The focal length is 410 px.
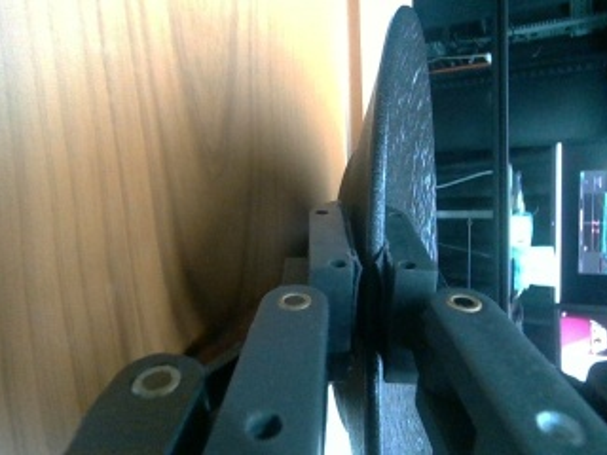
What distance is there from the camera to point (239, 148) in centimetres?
19.3

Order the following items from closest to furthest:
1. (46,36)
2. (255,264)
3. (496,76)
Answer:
(46,36) → (255,264) → (496,76)

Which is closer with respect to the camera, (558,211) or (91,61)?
(91,61)

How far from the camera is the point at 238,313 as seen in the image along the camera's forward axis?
19.1 centimetres

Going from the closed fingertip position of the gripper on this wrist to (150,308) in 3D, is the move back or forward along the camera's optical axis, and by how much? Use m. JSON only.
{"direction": "forward", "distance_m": 0.037}

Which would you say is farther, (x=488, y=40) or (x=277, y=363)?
(x=488, y=40)

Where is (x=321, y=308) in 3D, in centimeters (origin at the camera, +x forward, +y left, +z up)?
(7.1, -0.3, -1.4)

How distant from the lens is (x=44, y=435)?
117mm

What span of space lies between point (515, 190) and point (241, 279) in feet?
4.43

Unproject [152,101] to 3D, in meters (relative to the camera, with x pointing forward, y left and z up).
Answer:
(0.150, 0.054, 0.045)

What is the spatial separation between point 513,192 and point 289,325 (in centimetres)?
143.1

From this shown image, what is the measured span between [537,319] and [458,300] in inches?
69.75

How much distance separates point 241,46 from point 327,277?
0.500ft

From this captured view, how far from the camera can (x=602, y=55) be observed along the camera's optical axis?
64.48 inches

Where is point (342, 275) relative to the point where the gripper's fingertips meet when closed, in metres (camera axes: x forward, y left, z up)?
(-0.032, 0.006, -0.003)

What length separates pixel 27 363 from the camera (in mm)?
114

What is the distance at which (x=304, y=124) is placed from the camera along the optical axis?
246 mm

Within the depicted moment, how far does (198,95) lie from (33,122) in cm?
6.8

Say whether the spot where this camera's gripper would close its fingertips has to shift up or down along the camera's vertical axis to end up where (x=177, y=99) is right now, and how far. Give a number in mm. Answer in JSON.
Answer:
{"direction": "up", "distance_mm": 56}

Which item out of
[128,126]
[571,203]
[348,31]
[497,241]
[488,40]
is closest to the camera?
[128,126]

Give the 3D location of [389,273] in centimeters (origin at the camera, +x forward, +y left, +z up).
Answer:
(8.0, -1.7, -0.9)

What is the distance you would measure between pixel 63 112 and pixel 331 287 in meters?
0.10

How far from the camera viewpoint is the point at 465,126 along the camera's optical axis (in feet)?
5.51

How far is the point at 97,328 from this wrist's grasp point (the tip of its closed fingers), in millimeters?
84

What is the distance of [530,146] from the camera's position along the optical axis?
64.07 inches

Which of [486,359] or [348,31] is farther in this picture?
[348,31]

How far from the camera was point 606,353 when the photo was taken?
57.49 inches
